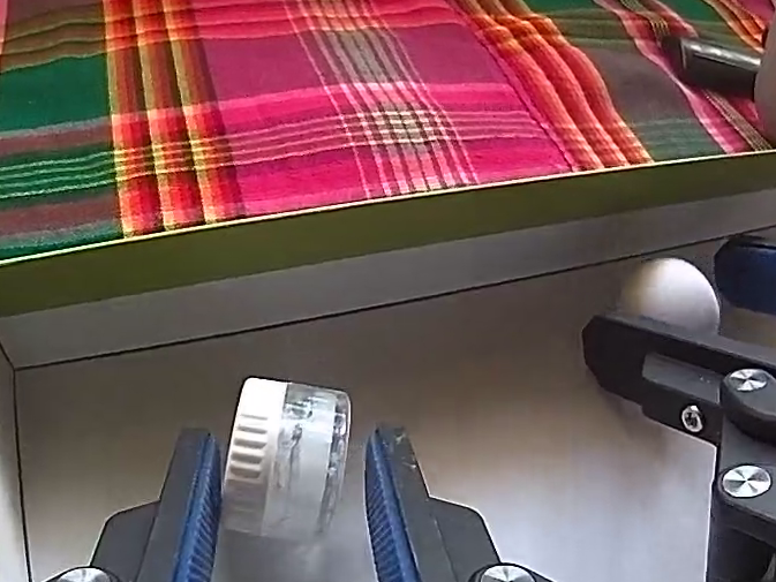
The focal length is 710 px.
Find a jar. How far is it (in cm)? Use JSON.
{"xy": [287, 458], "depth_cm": 10.9}
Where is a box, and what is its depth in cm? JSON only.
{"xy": [406, 221], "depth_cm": 13.7}
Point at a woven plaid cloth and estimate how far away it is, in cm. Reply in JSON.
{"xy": [291, 60], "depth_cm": 21.4}
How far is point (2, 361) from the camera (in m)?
0.13
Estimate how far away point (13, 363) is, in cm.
13.8
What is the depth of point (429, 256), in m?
0.15
